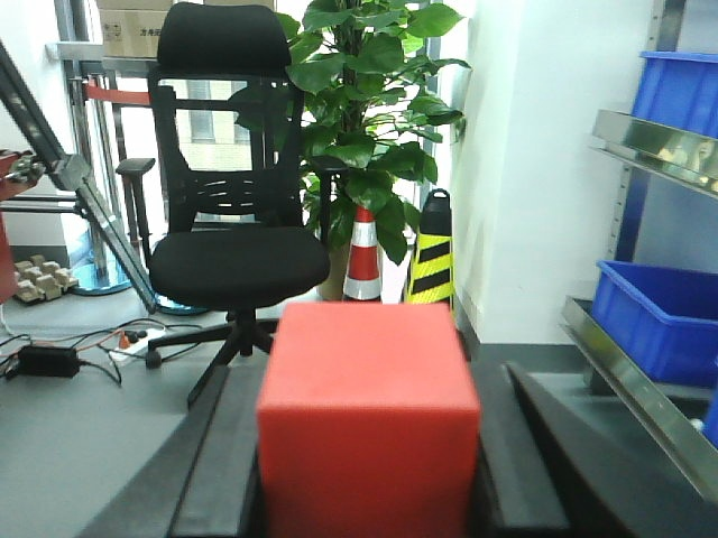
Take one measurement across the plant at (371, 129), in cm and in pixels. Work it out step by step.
Actual span ≈ 59.1 cm
Edge pixels: (304, 139), (462, 117)
Span in pixels = √((462 - 304)² + (139 - 117)²) = 160 px
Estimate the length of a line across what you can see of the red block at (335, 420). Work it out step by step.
Actual span ≈ 2.9 cm
Edge pixels: (258, 420), (478, 420)
Span in pixels = 478 - 258 = 220 px
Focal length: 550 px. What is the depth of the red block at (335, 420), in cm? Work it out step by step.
Depth = focal length × actual span / span in pixels = 550 × 2.9 / 220 = 7.2 cm
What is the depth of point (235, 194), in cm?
187.7
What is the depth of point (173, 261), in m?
1.56
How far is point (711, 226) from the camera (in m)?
1.65
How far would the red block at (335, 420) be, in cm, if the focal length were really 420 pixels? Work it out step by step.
Depth = focal length × actual span / span in pixels = 420 × 2.9 / 220 = 5.5 cm
